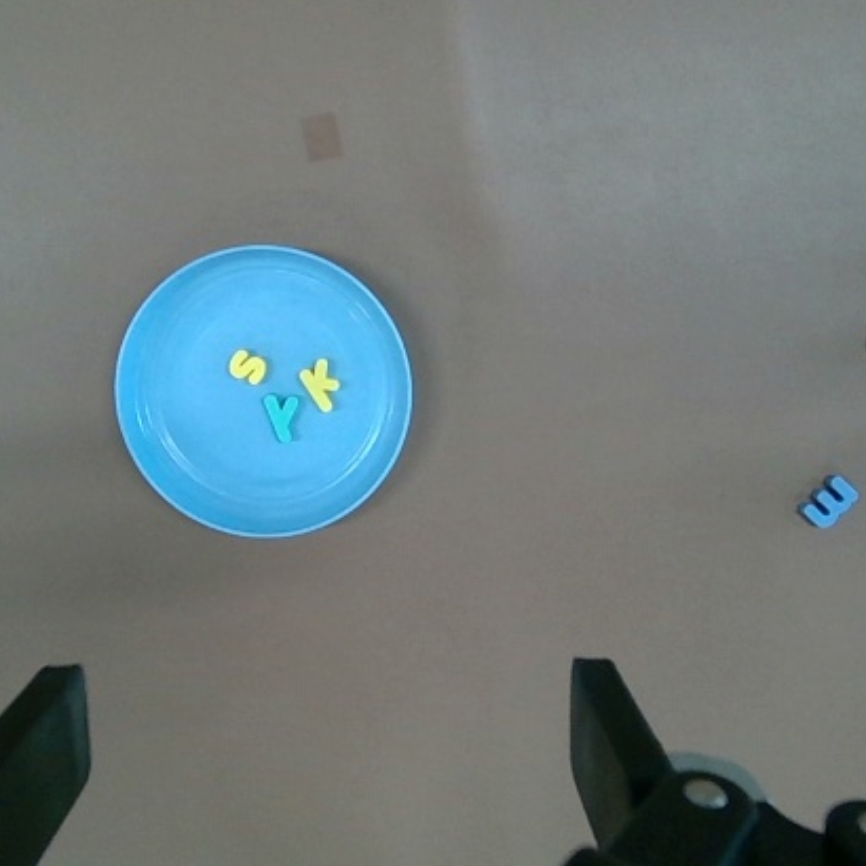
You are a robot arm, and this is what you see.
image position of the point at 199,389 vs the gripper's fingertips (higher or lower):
Higher.
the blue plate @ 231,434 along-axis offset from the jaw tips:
40.2cm.
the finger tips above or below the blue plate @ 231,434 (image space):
Below.
